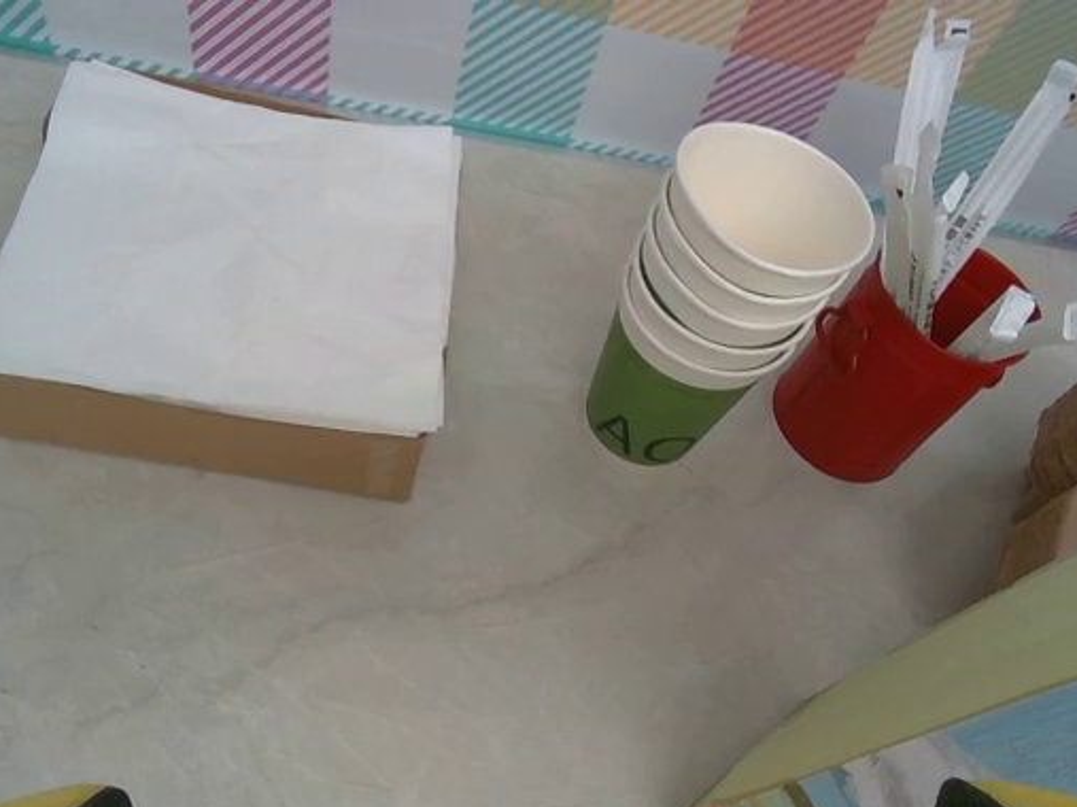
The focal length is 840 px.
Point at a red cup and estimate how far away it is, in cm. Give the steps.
Position in the image: (872, 387)
Endpoints: (846, 298), (952, 414)
Apparent span = sqrt((952 - 846)^2 + (414 - 298)^2) = 157 px
Real span: about 8.4 cm
Distance = focal length * real span / apparent span = 840 * 8.4 / 157 = 44.9 cm
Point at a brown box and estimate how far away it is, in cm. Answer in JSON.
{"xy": [9, 404], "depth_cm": 36.4}
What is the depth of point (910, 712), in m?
0.24
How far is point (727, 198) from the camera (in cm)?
36.9
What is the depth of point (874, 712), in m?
0.28
